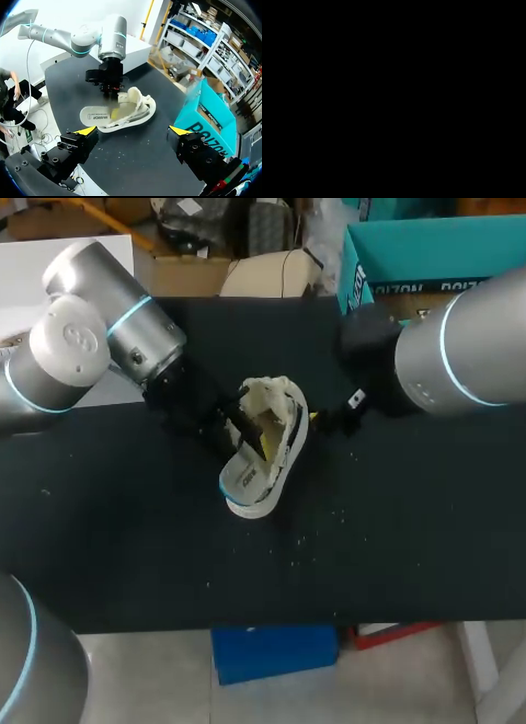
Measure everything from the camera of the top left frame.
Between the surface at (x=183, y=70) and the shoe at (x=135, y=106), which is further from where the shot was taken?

surface at (x=183, y=70)

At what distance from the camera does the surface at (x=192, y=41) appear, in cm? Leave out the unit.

155.4

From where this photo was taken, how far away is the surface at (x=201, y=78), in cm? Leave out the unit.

153.1

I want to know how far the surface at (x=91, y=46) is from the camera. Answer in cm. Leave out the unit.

27.8

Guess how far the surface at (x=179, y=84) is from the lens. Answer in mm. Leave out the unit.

1522

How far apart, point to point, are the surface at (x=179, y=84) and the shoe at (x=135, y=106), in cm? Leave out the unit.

147.7

